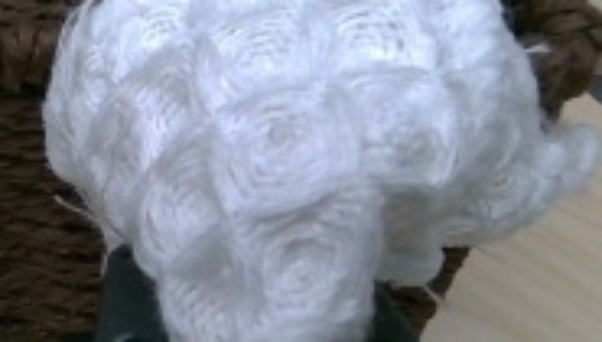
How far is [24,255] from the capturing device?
148mm

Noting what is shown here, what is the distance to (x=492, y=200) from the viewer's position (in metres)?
0.077

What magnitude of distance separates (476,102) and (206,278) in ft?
0.100

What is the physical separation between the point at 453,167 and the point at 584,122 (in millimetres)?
253

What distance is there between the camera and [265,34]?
0.233 feet

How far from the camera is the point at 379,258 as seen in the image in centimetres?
7.1

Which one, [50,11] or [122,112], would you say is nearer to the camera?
[122,112]

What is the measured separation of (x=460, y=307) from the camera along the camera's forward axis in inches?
9.20

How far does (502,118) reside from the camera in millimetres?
73

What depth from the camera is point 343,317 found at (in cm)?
6.7

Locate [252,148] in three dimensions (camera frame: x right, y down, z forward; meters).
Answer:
(-0.005, -0.002, 0.067)

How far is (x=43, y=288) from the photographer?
157mm

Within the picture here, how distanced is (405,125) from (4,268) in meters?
0.115

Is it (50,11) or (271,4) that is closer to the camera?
(271,4)

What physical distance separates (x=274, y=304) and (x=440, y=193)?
0.063 ft

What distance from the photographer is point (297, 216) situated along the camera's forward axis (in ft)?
0.218

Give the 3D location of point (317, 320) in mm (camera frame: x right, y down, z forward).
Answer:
(1, 14, 66)

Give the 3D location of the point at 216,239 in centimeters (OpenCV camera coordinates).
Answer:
(-0.8, 0.7, 6.8)
